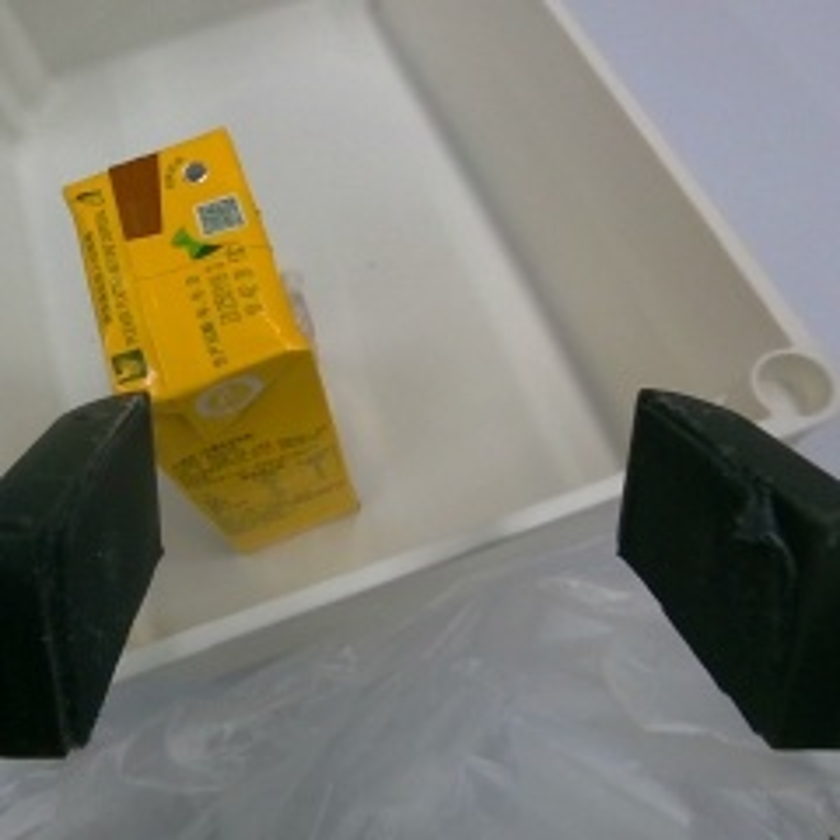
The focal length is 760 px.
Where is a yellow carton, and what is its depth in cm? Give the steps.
Pixel: (208, 344)
Edge pixels: (117, 383), (290, 317)
Size in the image = sqrt((290 - 117)^2 + (383 - 317)^2) = 185 px
True size ≈ 3.6 cm
Depth = focal length * true size / size in the image = 760 * 3.6 / 185 = 14.8 cm
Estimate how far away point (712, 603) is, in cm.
8.2
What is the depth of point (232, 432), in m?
0.169
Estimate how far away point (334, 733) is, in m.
0.176
